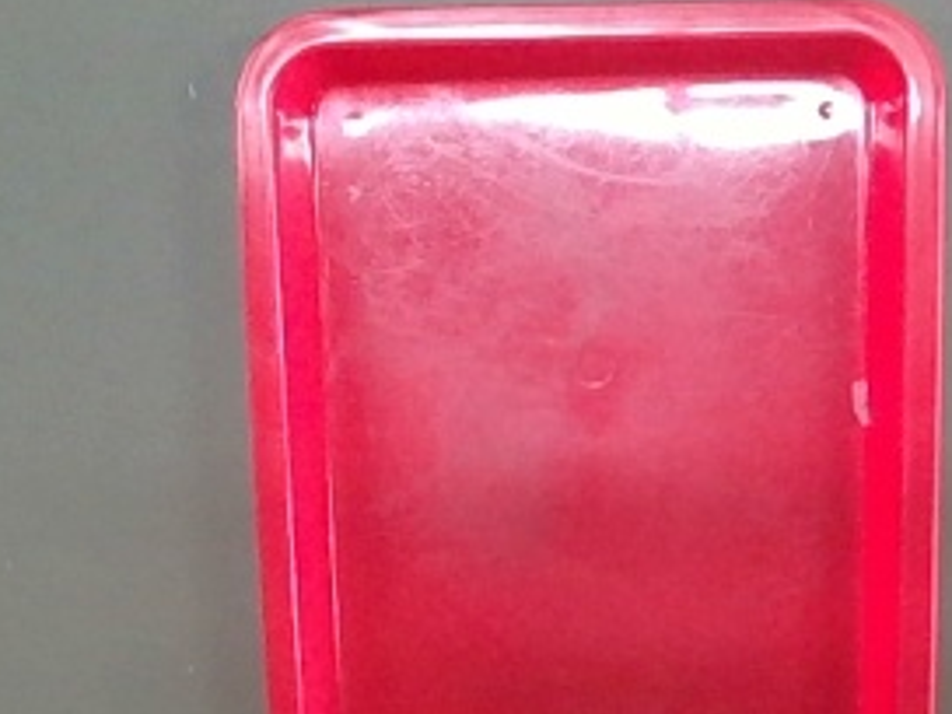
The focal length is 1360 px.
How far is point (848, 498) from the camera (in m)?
0.549
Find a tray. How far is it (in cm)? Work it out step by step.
Position in the image: (593, 264)
Opposite edges: (256, 431), (935, 424)
Size in the image = √((935 - 256)² + (431 - 424)²) = 679 px
Real size ≈ 26.5 cm
Depth = focal length × real size / size in the image = 1360 × 26.5 / 679 = 53.1 cm
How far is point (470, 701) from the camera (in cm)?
56.7
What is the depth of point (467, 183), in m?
0.537
